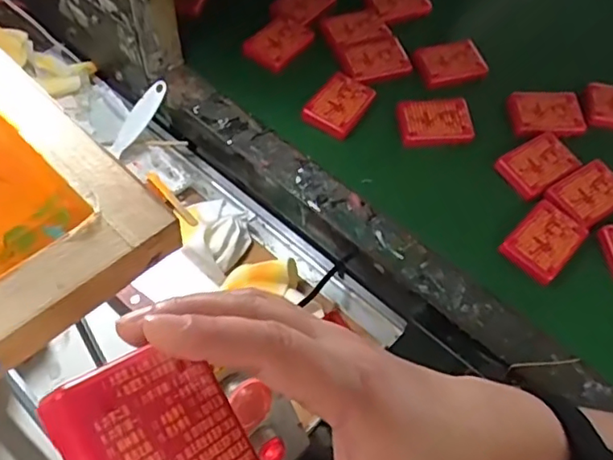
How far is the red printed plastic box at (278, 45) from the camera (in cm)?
70.4
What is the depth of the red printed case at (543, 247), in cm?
56.9
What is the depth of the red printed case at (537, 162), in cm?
62.1
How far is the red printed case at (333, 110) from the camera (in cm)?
65.8
